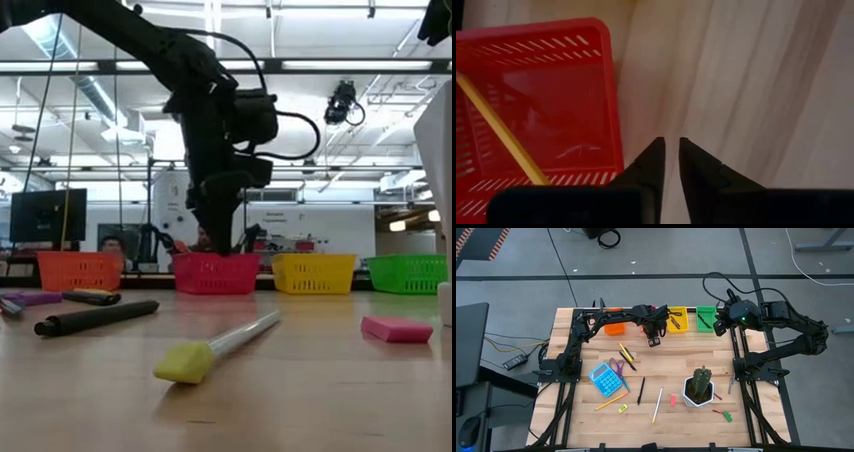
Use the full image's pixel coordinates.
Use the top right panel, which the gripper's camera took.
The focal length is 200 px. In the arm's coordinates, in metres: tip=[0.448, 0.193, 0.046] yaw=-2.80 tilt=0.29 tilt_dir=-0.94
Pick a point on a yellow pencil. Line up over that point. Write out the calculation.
Yellow pencil: pixel (499, 127)
Where the gripper would land: (674, 133)
Gap right in the picture: about -0.105 m
Gap up in the picture: about 0.010 m
Picture right, in the arm's axes = (cos(yaw), sin(yaw)) = (cos(-2.80), sin(-2.80)) = (-0.942, -0.335)
Picture up, in the arm's axes = (-sin(yaw), cos(yaw)) = (0.335, -0.942)
Move = gap right * picture right + gap up * picture up = -0.105 * (-0.942, -0.335) + 0.010 * (0.335, -0.942) = (0.102, 0.026) m
Target = tip + move = (0.448, 0.193) + (0.102, 0.026) = (0.550, 0.219) m
Length of the move = sqrt(0.102^2 + 0.026^2) = 0.105 m
Lined up before moving (within 0.02 m)? 0.105 >= 0.02, so no
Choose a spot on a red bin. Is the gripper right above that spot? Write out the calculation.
Red bin: pixel (537, 93)
Where the gripper would land: (674, 133)
Gap right in the picture: about -0.107 m
Gap up in the picture: about 0.032 m
Picture right, in the arm's axes = (cos(yaw), sin(yaw)) = (cos(-2.80), sin(-2.80)) = (-0.942, -0.335)
Picture up, in the arm's axes = (-sin(yaw), cos(yaw)) = (0.335, -0.942)
Move = gap right * picture right + gap up * picture up = -0.107 * (-0.942, -0.335) + 0.032 * (0.335, -0.942) = (0.112, 0.006) m
Target = tip + move = (0.448, 0.193) + (0.112, 0.006) = (0.560, 0.199) m
Length of the move = sqrt(0.112^2 + 0.006^2) = 0.112 m
Lined up (within 0.02 m)? 0.112 >= 0.02, so no
